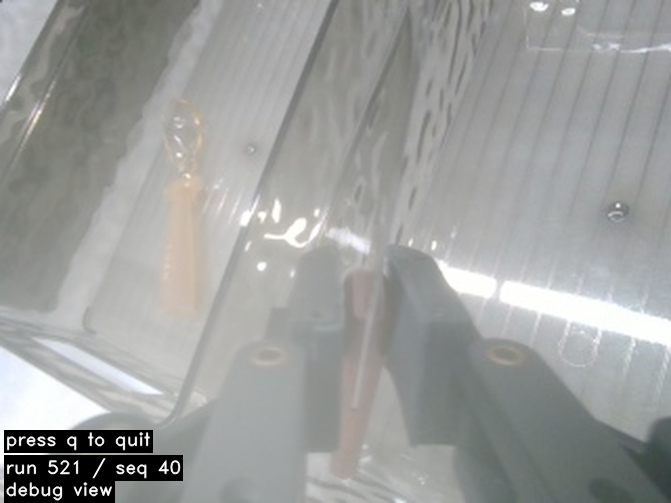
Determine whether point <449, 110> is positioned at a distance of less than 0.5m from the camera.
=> Yes.
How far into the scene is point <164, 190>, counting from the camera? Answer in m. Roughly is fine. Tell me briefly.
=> Estimated at 0.27m.
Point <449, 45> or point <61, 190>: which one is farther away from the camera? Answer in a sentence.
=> I'd go with point <61, 190>.
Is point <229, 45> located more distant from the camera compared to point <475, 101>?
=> Yes.
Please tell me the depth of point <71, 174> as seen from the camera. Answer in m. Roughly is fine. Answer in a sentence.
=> I'd estimate 0.24m.
